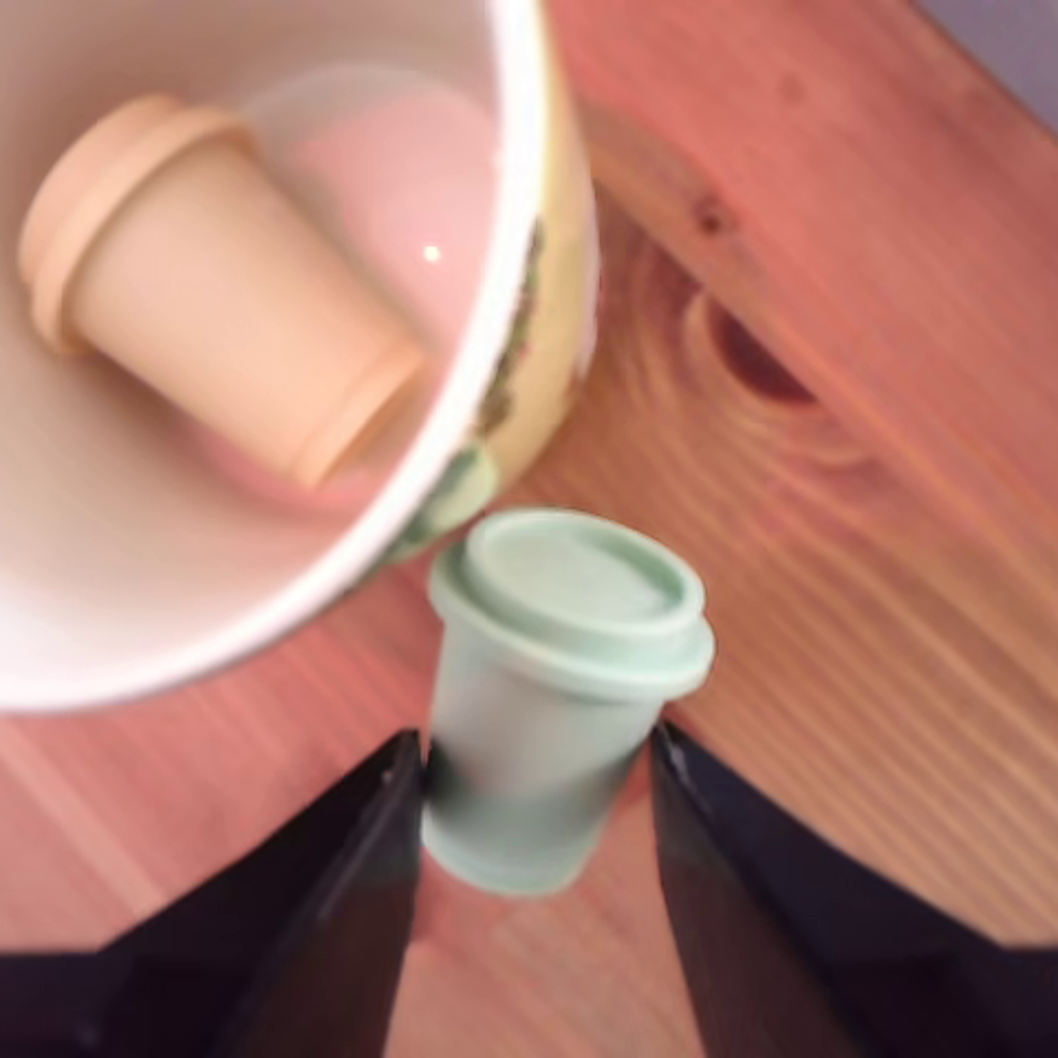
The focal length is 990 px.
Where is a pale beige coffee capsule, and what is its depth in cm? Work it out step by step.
Position in the image: (168, 258)
Edges: (129, 368), (308, 221)
Size in pixels = sqrt((308 - 129)^2 + (368 - 221)^2) = 232 px
True size: about 2.9 cm
Distance from the camera = focal length * true size / size in pixels = 990 * 2.9 / 232 = 12.4 cm
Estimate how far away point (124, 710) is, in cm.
16.7
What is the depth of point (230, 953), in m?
0.08
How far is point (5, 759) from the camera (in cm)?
17.3
